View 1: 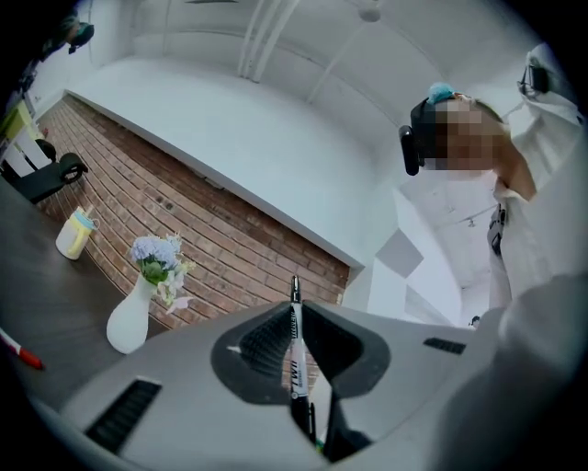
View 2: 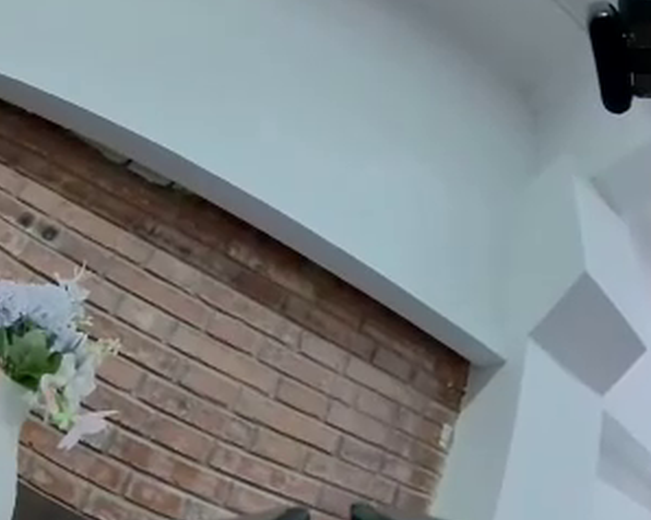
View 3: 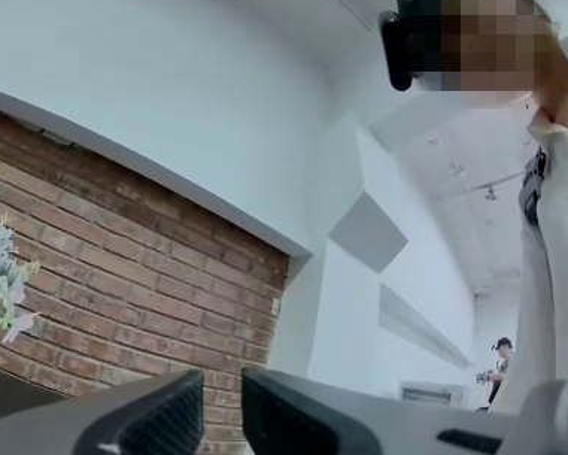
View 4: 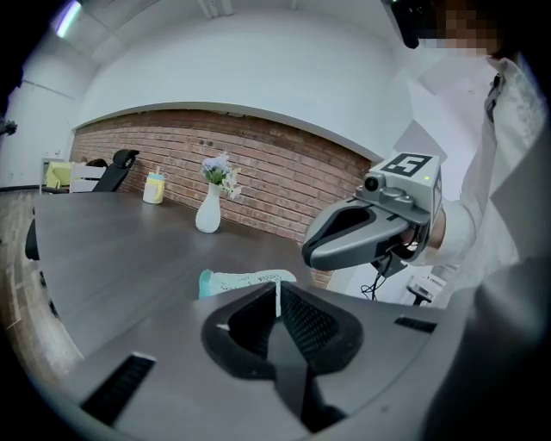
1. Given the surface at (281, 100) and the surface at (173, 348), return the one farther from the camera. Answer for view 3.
the surface at (281, 100)
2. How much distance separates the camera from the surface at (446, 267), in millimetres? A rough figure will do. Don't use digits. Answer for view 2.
seven hundred ninety-five millimetres
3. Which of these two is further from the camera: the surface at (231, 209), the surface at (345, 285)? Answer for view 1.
the surface at (345, 285)
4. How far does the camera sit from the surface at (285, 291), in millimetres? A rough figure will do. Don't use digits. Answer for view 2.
seven hundred forty-eight millimetres
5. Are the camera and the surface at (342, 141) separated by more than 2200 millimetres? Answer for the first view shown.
no
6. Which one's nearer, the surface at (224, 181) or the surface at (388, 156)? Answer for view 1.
the surface at (224, 181)
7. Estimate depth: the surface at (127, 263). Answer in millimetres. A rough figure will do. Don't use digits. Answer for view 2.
six hundred forty-seven millimetres
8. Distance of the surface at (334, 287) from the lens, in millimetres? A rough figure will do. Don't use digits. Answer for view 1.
seven hundred ninety millimetres
